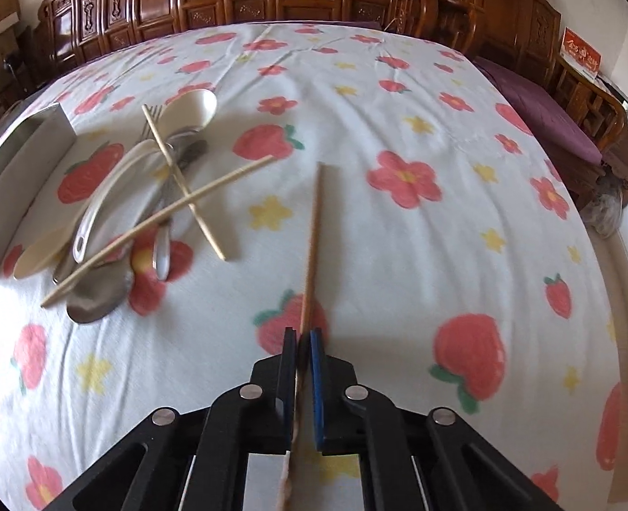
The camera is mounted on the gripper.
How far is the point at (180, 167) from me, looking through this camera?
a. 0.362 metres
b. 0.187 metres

b.

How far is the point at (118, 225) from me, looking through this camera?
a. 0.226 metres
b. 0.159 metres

b.

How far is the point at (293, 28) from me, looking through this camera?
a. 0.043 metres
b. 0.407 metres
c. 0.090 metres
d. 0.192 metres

b.

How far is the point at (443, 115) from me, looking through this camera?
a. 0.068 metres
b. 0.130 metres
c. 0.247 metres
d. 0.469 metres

c.

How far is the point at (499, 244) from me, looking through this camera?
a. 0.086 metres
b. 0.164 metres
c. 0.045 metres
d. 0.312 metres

b.

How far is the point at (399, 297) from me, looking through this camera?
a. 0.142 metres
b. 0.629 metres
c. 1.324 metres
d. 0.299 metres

a.

